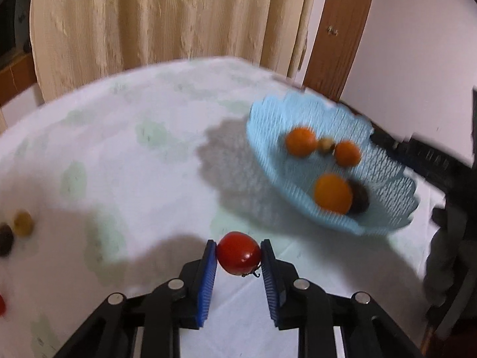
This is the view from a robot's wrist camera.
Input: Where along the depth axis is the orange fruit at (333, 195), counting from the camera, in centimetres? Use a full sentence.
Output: In camera coordinates, the orange fruit at (333, 195) has a depth of 17.6cm.
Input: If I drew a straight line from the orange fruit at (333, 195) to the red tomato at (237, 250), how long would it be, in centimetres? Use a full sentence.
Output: In the real scene, the orange fruit at (333, 195) and the red tomato at (237, 250) are separated by 11.5cm, point to point.
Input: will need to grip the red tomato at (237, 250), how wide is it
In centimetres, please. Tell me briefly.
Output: The red tomato at (237, 250) measures 2.6cm across.
